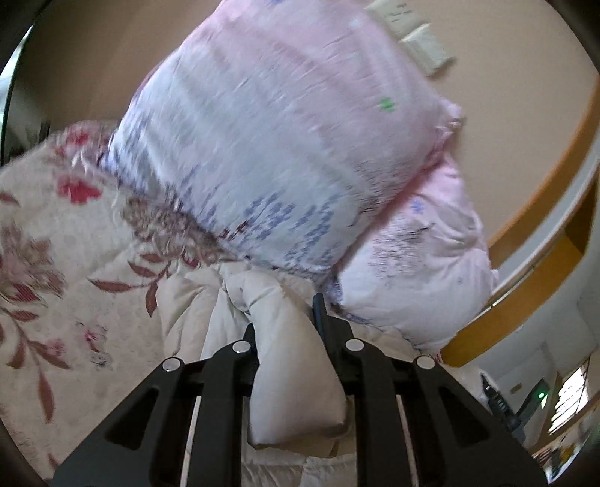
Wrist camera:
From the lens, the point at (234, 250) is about 0.288 m away.
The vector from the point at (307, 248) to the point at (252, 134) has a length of 0.158 m.
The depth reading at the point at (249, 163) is 0.237 m.
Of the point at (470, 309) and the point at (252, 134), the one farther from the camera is the point at (470, 309).
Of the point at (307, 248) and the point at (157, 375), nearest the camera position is the point at (157, 375).
